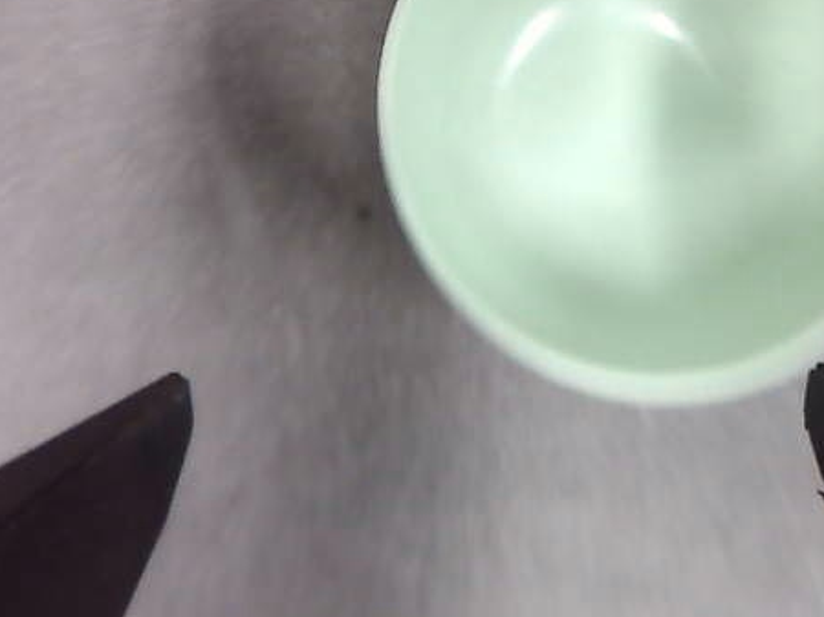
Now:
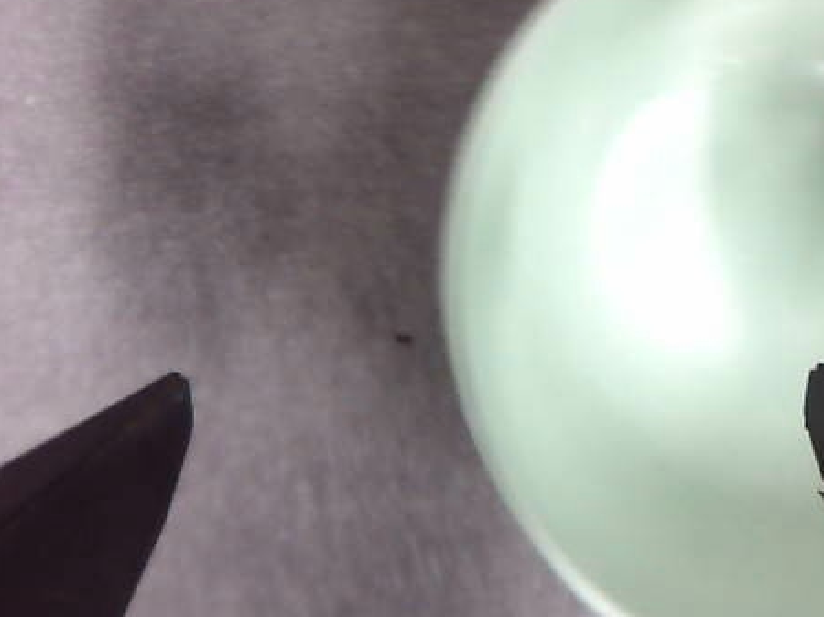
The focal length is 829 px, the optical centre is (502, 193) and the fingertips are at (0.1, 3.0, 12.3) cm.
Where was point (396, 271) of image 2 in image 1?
[355, 163]
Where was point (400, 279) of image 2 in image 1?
[358, 168]
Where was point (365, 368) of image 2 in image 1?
[334, 237]
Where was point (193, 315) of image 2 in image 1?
[204, 203]
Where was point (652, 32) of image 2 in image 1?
out of view
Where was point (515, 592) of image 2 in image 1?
[456, 397]
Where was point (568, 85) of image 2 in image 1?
[470, 0]
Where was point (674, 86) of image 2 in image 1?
[555, 10]
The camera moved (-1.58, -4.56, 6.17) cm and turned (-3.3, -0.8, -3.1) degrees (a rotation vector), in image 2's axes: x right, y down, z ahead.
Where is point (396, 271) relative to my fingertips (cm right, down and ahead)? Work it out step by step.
Match in image 1: (355, 163)
Lens distortion: small
With the camera's turn undone = (355, 163) rotated by (3.3, 0.8, 3.1) degrees = (369, 108)
Disparity in y = 108 − 271 = -163 px
Pixels from centre = 108 − 193 = -85 px
Depth = (focal length × move down − pixels from centre × move ahead) / disparity = (829 × (-4.56) − (-85) × 6.17) / (-163) = (-3780.24 − (-524.45)) / (-163) = -3255.79 / (-163) = 20.0 cm
Right of the camera = (x − centre x) × depth / focal length = (396 − 502) × 20.0 / 829 = -2.6 cm
Down from the camera = (y − centre y) × depth / focal length = (271 − 193) × 20.0 / 829 = 1.9 cm
From the fingertips = (right, down, depth) − fingertips = (-2.6, 1.9, 20.0) − (0.1, 3.0, 12.3) = (-2.7, -1.1, 7.7) cm
Is that point where the fingertips would close? no
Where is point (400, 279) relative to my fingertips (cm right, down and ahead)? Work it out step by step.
Match in image 1: (358, 168)
Lens distortion: small
With the camera's turn undone = (358, 168) rotated by (3.3, 0.8, 3.1) degrees = (372, 113)
Disparity in y = 113 − 279 = -166 px
Pixels from centre = 113 − 193 = -80 px
Depth = (focal length × move down − pixels from centre × move ahead) / disparity = (829 × (-4.56) − (-80) × 6.17) / (-166) = (-3780.24 − (-493.6)) / (-166) = -3286.64 / (-166) = 19.8 cm
Right of the camera = (x − centre x) × depth / focal length = (400 − 502) × 19.8 / 829 = -2.4 cm
Down from the camera = (y − centre y) × depth / focal length = (279 − 193) × 19.8 / 829 = 2.1 cm
From the fingertips = (right, down, depth) − fingertips = (-2.4, 2.1, 19.8) − (0.1, 3.0, 12.3) = (-2.5, -0.9, 7.5) cm
Is that point where the fingertips would close? no
